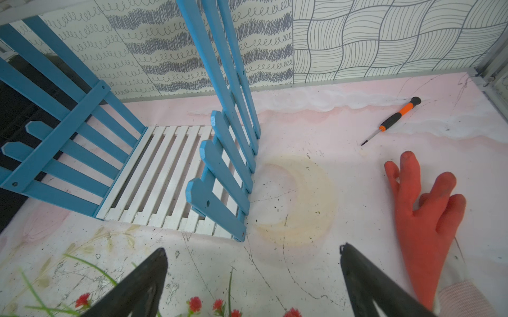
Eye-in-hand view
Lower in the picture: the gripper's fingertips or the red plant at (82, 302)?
The red plant at (82, 302).

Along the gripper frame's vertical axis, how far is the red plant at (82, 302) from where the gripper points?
Down: 8.8 in.

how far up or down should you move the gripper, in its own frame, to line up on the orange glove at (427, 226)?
Down: 3.1 in.

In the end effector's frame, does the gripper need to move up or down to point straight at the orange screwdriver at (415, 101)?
Up.

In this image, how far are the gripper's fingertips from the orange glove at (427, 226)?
9.5 in.

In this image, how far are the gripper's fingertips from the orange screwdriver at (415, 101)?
15.9 in.

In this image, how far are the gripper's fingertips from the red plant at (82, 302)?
14.0 in.

